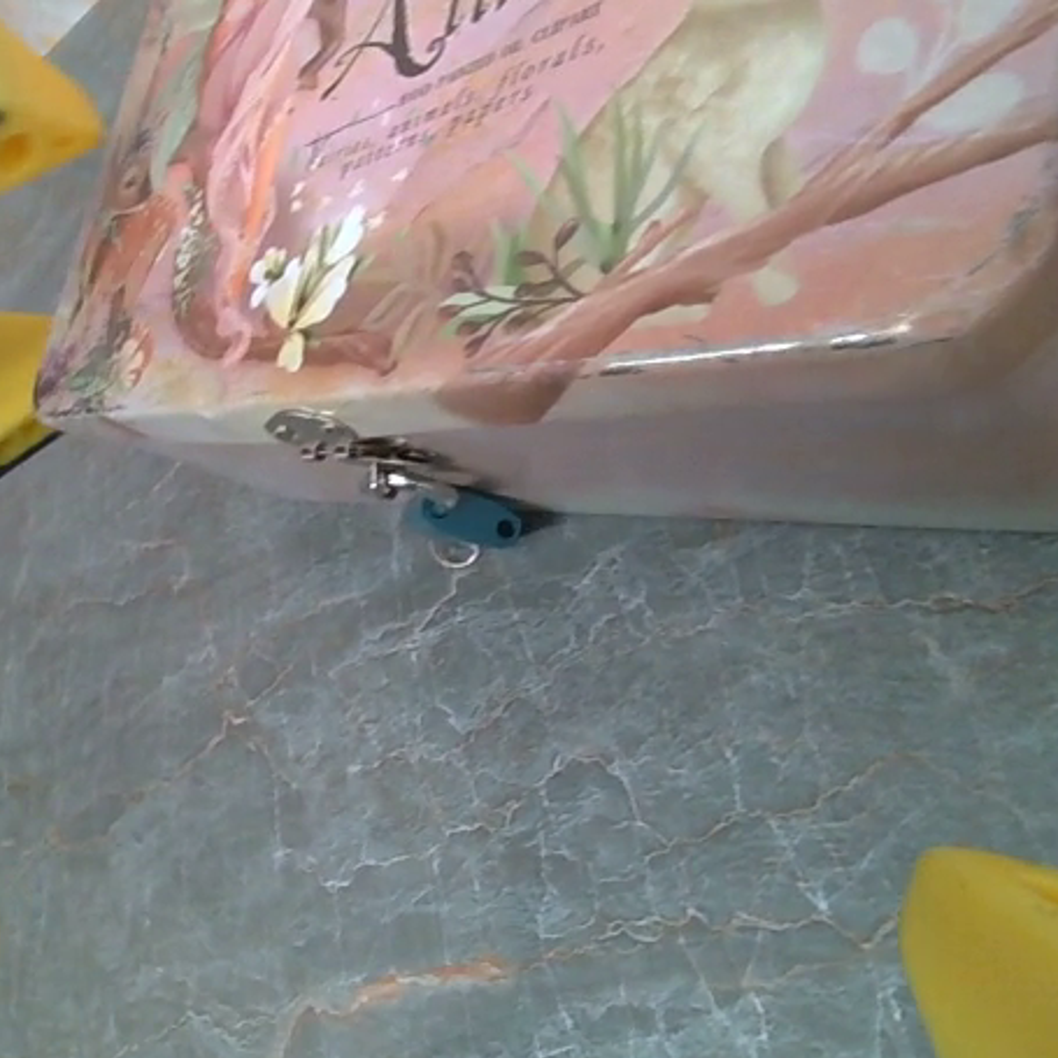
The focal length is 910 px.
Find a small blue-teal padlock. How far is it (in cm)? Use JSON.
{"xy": [482, 522], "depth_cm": 22.1}
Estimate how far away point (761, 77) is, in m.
0.11
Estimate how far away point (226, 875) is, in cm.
28.3
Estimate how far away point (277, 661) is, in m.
0.29
